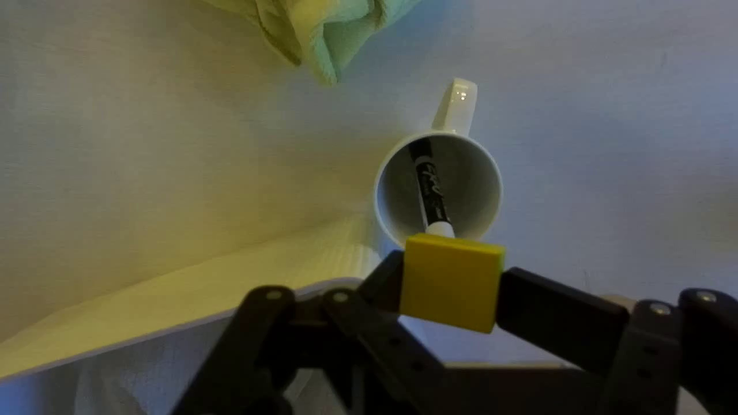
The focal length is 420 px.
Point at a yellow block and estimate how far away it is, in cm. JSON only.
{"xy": [452, 271], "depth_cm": 14.5}
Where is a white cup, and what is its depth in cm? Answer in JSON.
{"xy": [470, 177], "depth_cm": 29.9}
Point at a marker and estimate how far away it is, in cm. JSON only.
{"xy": [424, 173], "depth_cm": 28.8}
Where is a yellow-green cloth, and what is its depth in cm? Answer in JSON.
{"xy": [316, 30], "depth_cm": 27.3}
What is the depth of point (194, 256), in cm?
40.7
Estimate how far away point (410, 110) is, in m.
0.36
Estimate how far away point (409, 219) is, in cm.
31.4
